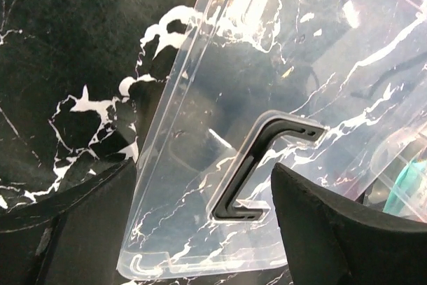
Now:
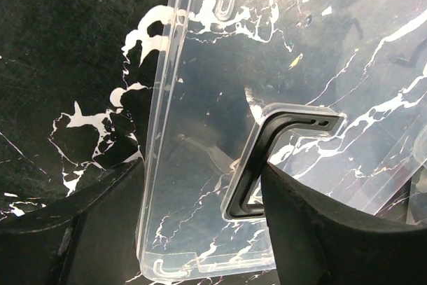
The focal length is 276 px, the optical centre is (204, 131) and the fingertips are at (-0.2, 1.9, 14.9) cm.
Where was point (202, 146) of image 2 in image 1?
[196, 143]
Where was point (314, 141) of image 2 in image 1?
[293, 149]
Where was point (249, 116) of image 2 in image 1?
[242, 119]
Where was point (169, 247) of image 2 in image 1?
[144, 245]
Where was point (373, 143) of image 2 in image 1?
[338, 155]
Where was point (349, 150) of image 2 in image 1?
[319, 160]
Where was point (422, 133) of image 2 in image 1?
[378, 149]
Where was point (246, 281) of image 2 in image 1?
out of view
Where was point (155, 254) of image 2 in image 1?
[129, 253]
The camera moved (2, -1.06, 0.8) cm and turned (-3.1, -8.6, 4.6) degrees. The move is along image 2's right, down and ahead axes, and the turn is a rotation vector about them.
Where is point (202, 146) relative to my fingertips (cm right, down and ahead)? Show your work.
Same point in image 1: (196, 143)
Lens distortion: small
With the camera's turn undone = (196, 143) rotated by (3.1, 8.6, -4.6) degrees = (238, 127)
Parallax in x = 238 - 202 = 36 px
Pixels from centre = 238 - 204 = 34 px
Depth = (focal length * move right - pixels from centre * move ahead) / parallax = (276 * 2 - 34 * 0.8) / 36 = (552 - 27.2) / 36 = 524.8 / 36 = 14.6 cm
Right of the camera = (x - centre x) * depth / focal length = (202 - 204) * 14.6 / 276 = -0.1 cm
Down from the camera = (y - centre y) * depth / focal length = (146 - 131) * 14.6 / 276 = 0.8 cm
Offset = (right, down, depth) - fingertips = (-0.1, 0.8, 14.6) - (-0.2, 1.9, 14.9) = (0.1, -1.1, -0.3) cm
Between the fingers? maybe
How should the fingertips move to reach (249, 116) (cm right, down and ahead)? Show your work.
Same point in image 1: (242, 119)
Lens distortion: small
With the camera's turn undone = (242, 119) rotated by (3.1, 8.6, -4.6) degrees = (284, 99)
Parallax in x = 284 - 249 = 35 px
Pixels from centre = 284 - 204 = 80 px
Depth = (focal length * move right - pixels from centre * move ahead) / parallax = (276 * 2 - 80 * 0.8) / 35 = (552 - 64) / 35 = 488 / 35 = 13.9 cm
Right of the camera = (x - centre x) * depth / focal length = (249 - 204) * 13.9 / 276 = 2.3 cm
Down from the camera = (y - centre y) * depth / focal length = (116 - 131) * 13.9 / 276 = -0.8 cm
Offset = (right, down, depth) - fingertips = (2.3, -0.8, 13.9) - (-0.2, 1.9, 14.9) = (2.5, -2.7, -1.0) cm
Between the fingers? no
